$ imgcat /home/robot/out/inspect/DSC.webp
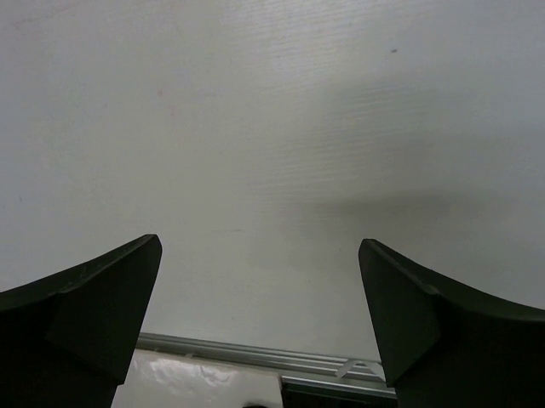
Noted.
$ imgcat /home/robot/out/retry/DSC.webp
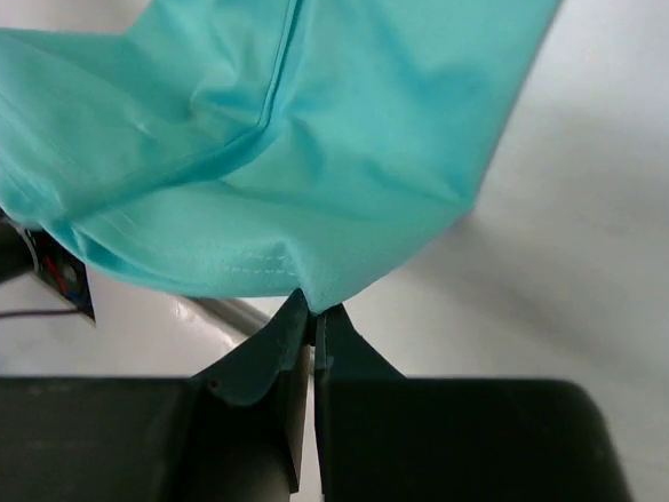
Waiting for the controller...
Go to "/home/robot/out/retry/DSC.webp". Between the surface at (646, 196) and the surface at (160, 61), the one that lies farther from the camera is the surface at (160, 61).
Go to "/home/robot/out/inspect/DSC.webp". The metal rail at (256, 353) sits 0.408 m from the camera.
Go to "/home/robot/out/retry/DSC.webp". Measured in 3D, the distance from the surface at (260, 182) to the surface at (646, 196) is 0.168 m.
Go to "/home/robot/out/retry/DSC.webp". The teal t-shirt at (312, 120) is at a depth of 0.236 m.
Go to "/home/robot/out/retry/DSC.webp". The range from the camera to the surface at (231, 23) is 0.237 m.
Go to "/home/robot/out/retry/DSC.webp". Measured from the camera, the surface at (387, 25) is 0.200 m away.
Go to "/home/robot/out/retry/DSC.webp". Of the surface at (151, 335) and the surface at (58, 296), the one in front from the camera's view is the surface at (151, 335).
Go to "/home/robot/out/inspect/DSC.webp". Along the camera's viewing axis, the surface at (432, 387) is 0.084 m out.
